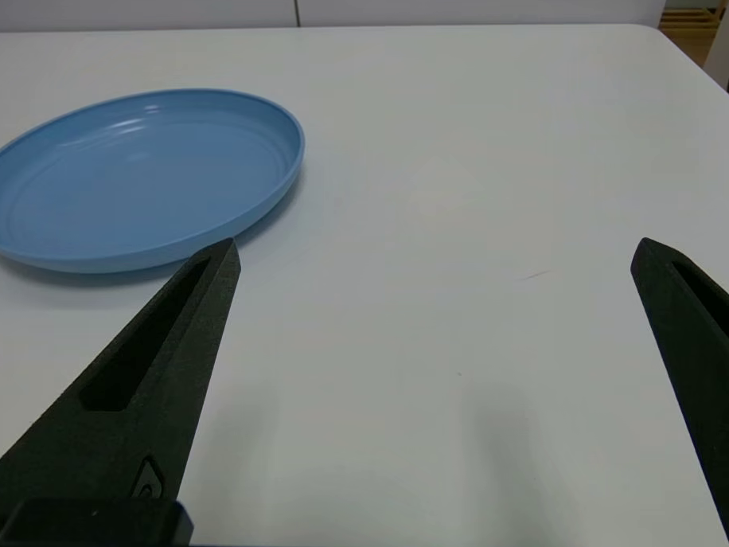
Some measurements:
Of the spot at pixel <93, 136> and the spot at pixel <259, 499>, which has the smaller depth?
spot at pixel <259, 499>
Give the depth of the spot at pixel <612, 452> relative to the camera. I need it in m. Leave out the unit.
0.204
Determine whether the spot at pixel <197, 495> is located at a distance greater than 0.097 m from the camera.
yes
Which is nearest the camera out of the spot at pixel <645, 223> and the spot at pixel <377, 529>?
spot at pixel <377, 529>
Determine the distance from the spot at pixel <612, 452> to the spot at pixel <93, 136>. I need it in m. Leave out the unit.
0.382
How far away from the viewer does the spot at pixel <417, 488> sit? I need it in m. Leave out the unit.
0.199
